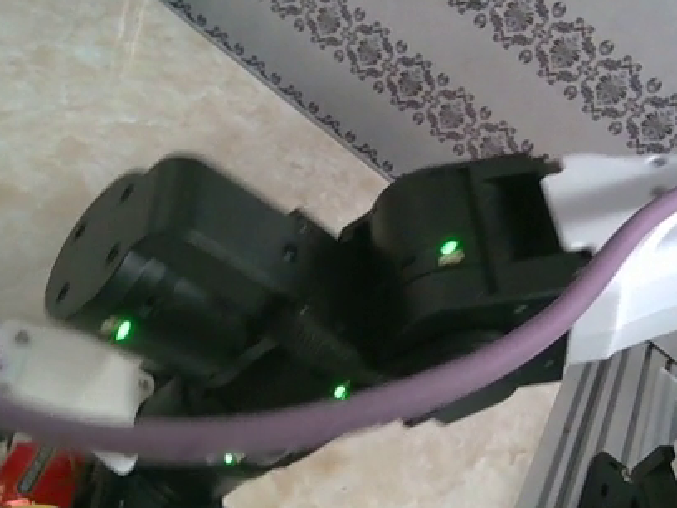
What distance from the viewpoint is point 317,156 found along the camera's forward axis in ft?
2.364

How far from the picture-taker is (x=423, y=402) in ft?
0.539

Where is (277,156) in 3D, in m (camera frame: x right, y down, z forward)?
(-0.061, -0.099, 0.691)

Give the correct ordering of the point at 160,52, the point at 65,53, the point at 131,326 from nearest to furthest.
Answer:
the point at 131,326 → the point at 65,53 → the point at 160,52

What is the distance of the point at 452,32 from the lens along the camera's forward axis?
70.6 cm

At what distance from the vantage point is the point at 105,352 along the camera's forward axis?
0.959 feet

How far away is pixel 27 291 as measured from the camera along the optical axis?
18.82 inches

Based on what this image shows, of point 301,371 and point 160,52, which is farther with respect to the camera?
point 160,52

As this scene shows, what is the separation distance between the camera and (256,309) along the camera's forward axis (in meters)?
0.215

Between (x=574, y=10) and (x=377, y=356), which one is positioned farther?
(x=574, y=10)

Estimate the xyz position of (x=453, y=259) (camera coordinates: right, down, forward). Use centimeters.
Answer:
(3.7, 0.2, 20.8)

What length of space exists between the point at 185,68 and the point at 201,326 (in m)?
0.562

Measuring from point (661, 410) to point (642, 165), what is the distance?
22.23 inches

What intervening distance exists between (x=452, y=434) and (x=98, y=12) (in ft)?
1.839

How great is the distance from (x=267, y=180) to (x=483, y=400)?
0.478 meters

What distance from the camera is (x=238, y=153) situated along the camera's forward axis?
66.8 cm

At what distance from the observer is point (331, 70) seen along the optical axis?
802 millimetres

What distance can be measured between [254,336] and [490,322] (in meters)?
0.079

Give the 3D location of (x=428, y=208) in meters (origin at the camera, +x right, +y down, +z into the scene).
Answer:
(0.031, -0.015, 0.224)

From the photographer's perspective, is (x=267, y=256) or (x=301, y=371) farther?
(x=301, y=371)

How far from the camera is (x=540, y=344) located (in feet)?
0.569

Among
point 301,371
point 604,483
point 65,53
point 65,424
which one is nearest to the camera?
point 65,424

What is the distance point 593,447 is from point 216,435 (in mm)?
539
